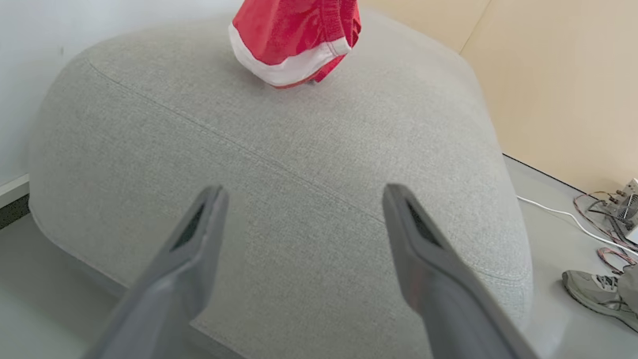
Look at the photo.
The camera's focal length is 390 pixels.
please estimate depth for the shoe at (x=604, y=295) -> The depth is 955 mm.
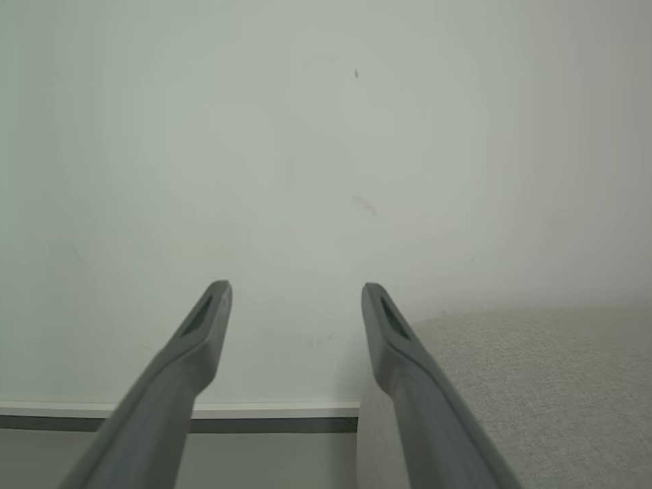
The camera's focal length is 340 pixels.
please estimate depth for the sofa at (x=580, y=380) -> The depth is 264 mm.
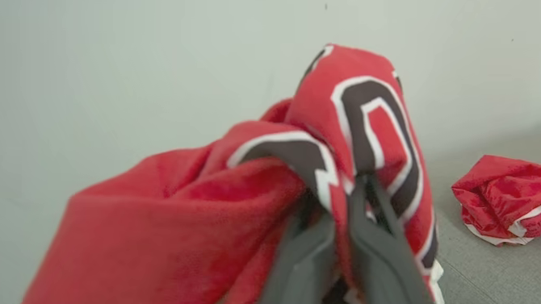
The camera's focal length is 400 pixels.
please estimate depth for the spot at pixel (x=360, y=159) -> The depth is 90 mm.
